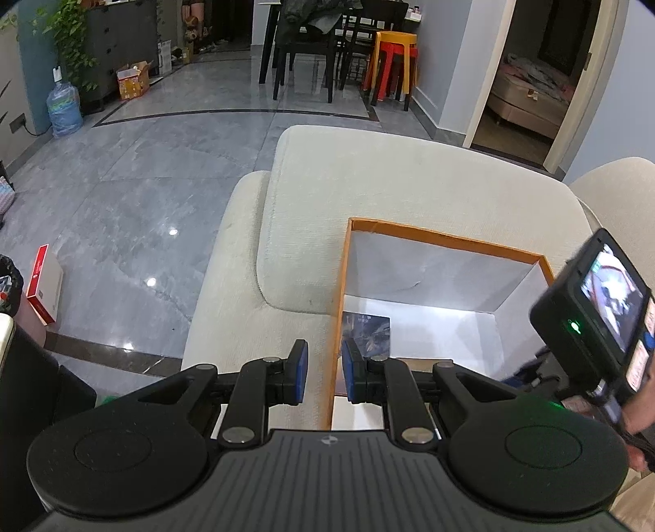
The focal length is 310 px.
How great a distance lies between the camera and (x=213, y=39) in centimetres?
353.2

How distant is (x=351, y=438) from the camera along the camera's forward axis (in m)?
0.061

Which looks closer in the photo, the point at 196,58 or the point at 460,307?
the point at 460,307

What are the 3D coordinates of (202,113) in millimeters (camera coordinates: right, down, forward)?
(-821, -1035, 1631)

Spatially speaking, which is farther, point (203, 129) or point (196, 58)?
point (196, 58)

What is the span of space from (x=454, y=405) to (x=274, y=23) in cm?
251.5

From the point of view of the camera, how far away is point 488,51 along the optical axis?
1171 millimetres

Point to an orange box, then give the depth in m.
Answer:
[446, 240], 0.273 m

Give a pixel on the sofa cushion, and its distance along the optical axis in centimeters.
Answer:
[369,184], 39.0 centimeters

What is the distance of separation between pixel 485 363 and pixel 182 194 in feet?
3.813

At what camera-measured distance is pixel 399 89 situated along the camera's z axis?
6.484 feet

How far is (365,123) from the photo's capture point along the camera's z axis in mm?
1680

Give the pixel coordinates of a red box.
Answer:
(43, 282)

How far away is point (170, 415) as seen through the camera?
62 mm

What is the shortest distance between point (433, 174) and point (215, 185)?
97.3cm

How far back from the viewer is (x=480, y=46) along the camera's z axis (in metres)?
1.162

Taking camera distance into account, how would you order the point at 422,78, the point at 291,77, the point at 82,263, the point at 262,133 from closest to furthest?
the point at 82,263, the point at 262,133, the point at 422,78, the point at 291,77

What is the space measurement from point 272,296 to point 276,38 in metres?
1.854

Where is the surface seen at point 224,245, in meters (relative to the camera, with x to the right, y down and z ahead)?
(-0.152, -0.043, 0.416)

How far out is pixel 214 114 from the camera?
162.2cm
